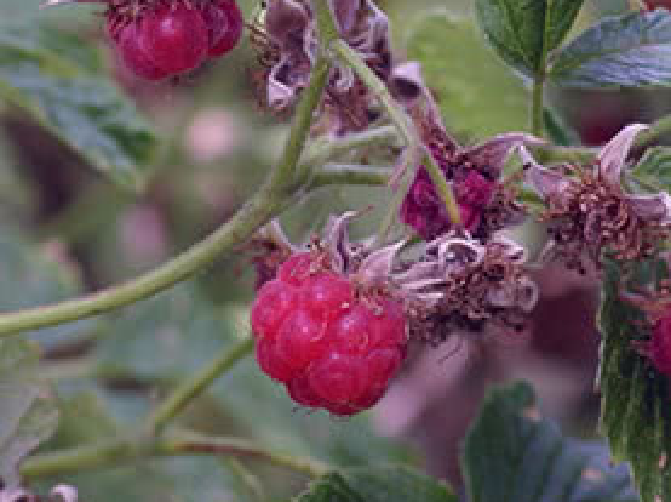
From this vantage point, how far off is the thorny stem seen at (35, 318)? No need to be exact. Tell me briefly.
Answer:
Around 0.25 m.
i need the depth for the thin stem seen at (400, 124)
No need to be exact. Tell me briefly.
Answer:
Roughly 0.24 m.
